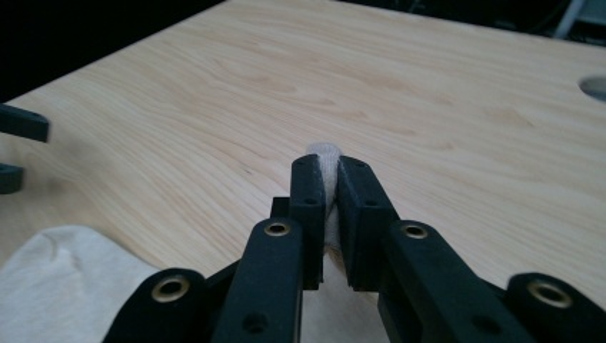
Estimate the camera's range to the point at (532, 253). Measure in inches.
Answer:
It's about 7.3 in away.
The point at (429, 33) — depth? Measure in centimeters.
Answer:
It's roughly 39.3 cm from the lens.
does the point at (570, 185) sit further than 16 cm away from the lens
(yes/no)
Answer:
yes
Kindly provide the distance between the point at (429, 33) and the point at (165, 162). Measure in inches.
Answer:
approx 13.8 in
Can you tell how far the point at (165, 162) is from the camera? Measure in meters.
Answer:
It's 0.273 m away.
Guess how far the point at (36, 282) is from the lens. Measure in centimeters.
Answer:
Its depth is about 20.4 cm.
